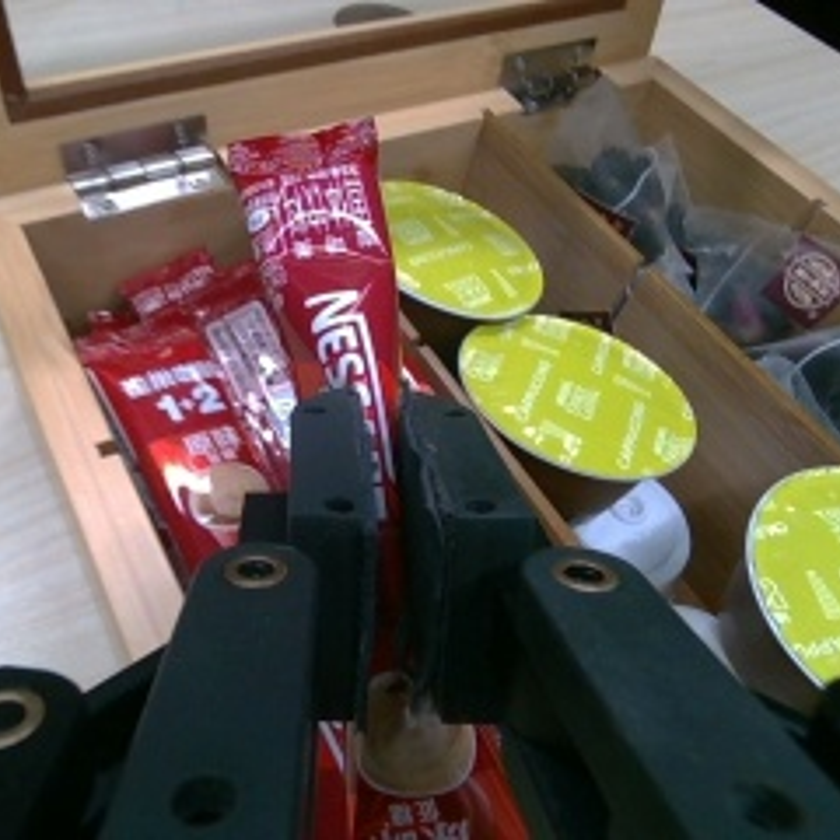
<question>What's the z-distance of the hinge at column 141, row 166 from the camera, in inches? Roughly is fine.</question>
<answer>8 inches</answer>
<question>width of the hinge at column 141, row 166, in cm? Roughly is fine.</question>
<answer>2 centimeters</answer>
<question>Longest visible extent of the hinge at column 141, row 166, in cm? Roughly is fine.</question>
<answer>4 centimeters</answer>
